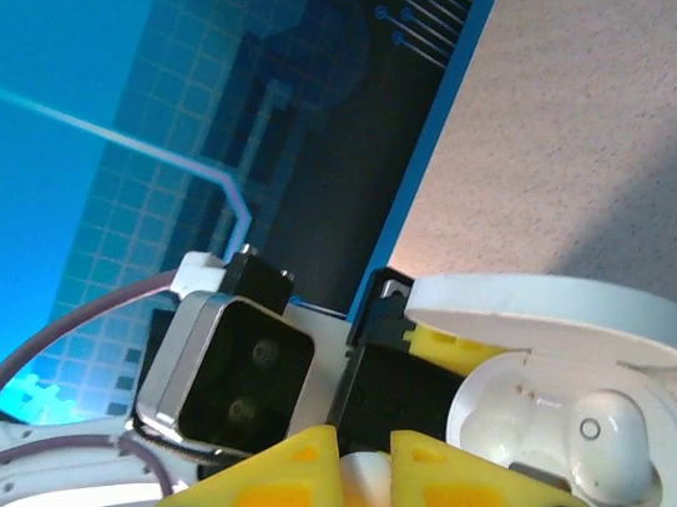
Query: Along the viewing direction, how far away is pixel <407, 341>?
(A) 8 centimeters
(B) 16 centimeters
Result: B
Query: Report the depth value at pixel <269, 92>.
(A) 69 centimeters
(B) 39 centimeters
Result: A
Query: Is the distance from the camera to pixel <95, 323> greater than the distance to pixel <87, 444>?
(A) Yes
(B) No
Result: A
Query: Quick one: pixel <453, 152> nearer the lens than pixel <514, 294>?
(A) No
(B) Yes
Result: A
Query: Between pixel <95, 323> and pixel <514, 294>, what's the distance?
(A) 69 centimeters
(B) 142 centimeters
Result: A
